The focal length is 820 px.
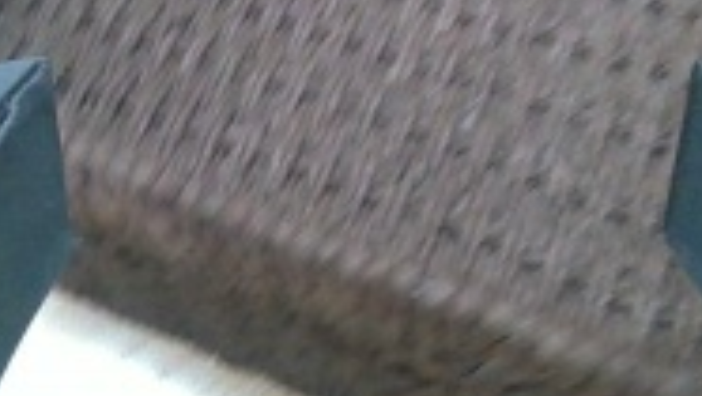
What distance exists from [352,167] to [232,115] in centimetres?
4.2

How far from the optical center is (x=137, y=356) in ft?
0.744

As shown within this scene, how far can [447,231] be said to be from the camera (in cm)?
24.1

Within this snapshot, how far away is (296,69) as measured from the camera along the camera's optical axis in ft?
0.857

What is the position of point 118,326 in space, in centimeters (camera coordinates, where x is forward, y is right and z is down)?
(23.0, -6.5, 3.5)

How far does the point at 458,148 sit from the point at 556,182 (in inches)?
1.21

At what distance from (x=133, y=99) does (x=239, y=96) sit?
33mm

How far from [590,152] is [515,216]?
0.033m

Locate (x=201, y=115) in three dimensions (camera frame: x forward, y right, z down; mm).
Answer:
(254, -47, -26)

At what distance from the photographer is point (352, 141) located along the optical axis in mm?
252

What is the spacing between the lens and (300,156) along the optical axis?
0.819 ft

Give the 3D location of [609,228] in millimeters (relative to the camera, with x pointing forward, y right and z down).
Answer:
(242, 75, 8)

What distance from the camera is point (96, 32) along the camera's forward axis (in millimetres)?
264

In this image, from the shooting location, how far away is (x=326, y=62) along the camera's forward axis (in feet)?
0.862

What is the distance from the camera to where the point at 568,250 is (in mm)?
239

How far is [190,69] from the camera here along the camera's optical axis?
0.260 meters
